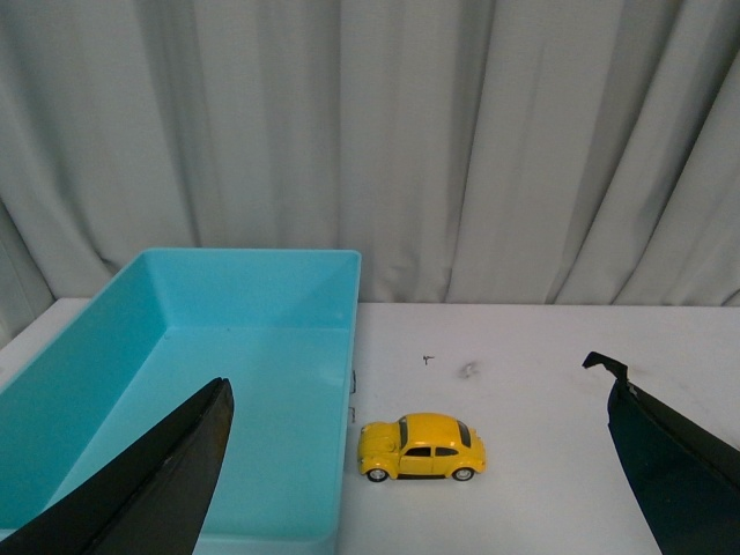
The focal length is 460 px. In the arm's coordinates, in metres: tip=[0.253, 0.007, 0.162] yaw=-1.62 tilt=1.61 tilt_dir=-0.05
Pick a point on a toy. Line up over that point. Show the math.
Toy: at (419, 446)
Spot straight below the gripper: below the picture
Gap right in the picture ≈ 0.035 m
Gap up in the picture ≈ 0.183 m
Picture right, in the arm's axes = (cos(yaw), sin(yaw)) = (cos(-1.62), sin(-1.62)) = (-0.049, -0.999)
Picture up, in the arm's axes = (-sin(yaw), cos(yaw)) = (0.999, -0.049)
Move = gap right * picture right + gap up * picture up = 0.035 * (-0.049, -0.999) + 0.183 * (0.999, -0.049) = (0.181, -0.044) m
Goal = tip + move = (0.253, 0.007) + (0.181, -0.044) = (0.434, -0.037) m
Length of the move = sqrt(0.181^2 + (-0.044)^2) = 0.186 m
Lined up before the move (within 0.02 m)? 0.186 >= 0.02, so no
